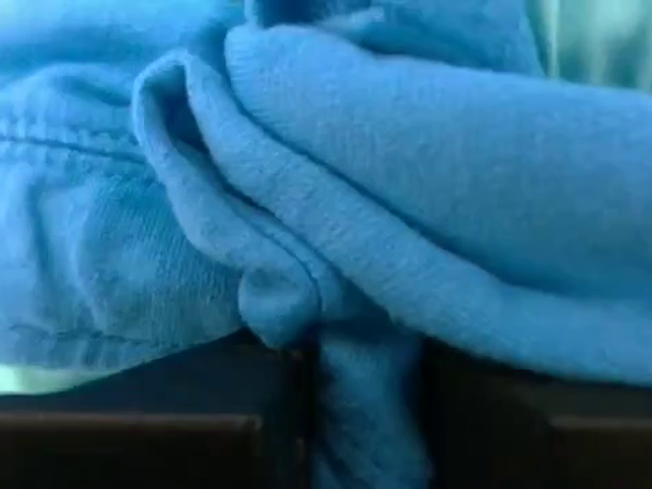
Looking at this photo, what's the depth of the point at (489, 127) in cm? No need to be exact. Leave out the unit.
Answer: 6
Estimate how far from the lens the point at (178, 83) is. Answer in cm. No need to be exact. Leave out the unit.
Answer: 8
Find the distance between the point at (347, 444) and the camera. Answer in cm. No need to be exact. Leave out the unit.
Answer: 8
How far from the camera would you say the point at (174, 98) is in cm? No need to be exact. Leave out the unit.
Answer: 8
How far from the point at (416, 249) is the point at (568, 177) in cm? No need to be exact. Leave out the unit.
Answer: 2
